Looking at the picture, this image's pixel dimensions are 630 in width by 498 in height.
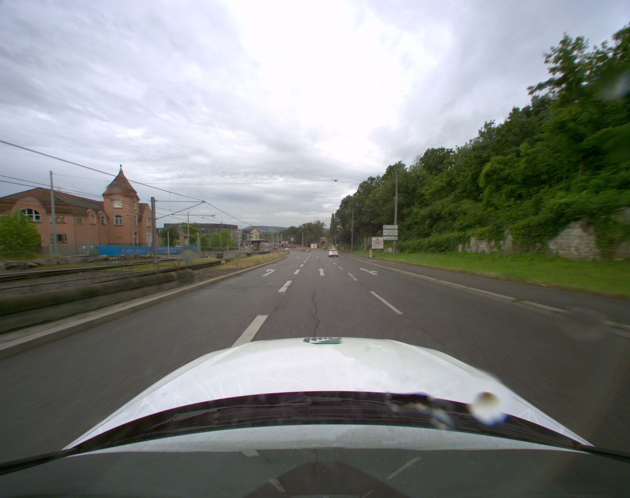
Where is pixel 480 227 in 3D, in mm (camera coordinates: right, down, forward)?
(12994, -1572, 19020)

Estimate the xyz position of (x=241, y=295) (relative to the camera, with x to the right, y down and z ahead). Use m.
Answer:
(-2.60, 1.57, 7.88)

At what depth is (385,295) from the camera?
25.2ft

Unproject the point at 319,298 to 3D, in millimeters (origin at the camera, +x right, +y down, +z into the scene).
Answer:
(-14, 1547, 7200)

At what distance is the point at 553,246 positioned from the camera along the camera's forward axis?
12.7 m

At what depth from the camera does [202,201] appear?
889 inches

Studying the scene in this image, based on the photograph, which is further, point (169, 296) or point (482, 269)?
point (482, 269)

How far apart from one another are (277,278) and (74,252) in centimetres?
4983

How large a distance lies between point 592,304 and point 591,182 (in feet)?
33.3

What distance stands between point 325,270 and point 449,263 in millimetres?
8544

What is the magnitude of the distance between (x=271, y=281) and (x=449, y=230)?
20426 mm

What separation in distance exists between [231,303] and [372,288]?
5.21 m

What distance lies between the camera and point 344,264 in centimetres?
2256

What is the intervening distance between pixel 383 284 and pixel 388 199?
1433 inches

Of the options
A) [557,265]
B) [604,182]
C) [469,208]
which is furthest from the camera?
[469,208]

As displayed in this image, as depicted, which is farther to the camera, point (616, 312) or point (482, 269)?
point (482, 269)

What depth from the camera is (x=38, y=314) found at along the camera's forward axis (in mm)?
4453

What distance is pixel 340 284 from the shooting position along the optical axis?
9.99m

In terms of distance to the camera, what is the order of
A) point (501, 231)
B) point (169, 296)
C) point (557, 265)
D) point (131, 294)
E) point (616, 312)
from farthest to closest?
point (501, 231) > point (557, 265) > point (169, 296) > point (131, 294) > point (616, 312)

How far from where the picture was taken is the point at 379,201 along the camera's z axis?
53.0 metres

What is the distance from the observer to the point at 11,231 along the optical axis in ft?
91.2

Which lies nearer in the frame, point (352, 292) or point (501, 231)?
point (352, 292)

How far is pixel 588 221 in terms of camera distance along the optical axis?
10.9m
